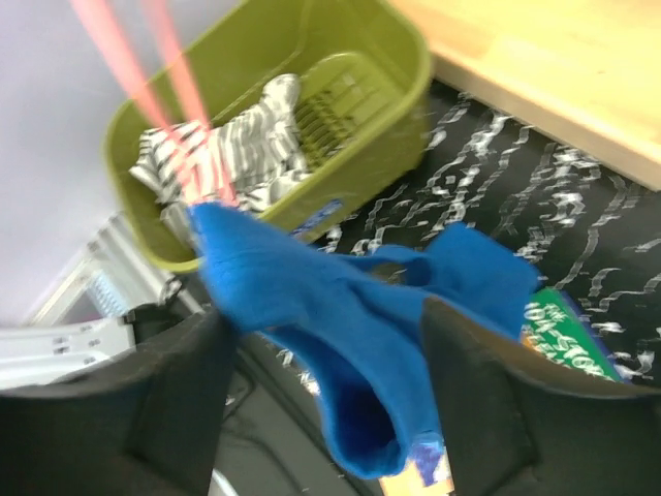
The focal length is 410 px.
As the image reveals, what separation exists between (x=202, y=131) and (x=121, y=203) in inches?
6.15

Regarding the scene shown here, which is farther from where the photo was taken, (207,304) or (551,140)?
(207,304)

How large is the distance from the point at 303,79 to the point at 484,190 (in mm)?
322

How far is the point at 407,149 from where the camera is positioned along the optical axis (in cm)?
47.6

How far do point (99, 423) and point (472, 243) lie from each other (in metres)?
0.468

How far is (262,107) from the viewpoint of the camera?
58.3 cm

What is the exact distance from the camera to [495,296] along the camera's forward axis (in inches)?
16.87

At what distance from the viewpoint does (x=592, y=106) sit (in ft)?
1.608

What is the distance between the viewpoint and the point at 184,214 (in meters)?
0.520

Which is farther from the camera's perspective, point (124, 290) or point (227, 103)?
point (124, 290)

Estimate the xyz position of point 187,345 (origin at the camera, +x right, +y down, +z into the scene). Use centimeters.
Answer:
(-3.6, 2.3, 9.8)

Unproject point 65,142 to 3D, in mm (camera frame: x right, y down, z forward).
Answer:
(-389, -159, 578)

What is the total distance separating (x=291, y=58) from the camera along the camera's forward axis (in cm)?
59.7

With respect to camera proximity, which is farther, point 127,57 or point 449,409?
point 127,57

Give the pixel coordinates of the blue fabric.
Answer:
(351, 300)

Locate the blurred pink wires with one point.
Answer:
(188, 91)

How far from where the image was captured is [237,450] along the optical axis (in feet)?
1.711

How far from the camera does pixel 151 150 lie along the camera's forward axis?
0.533 m

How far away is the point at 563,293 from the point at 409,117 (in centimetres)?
26.1
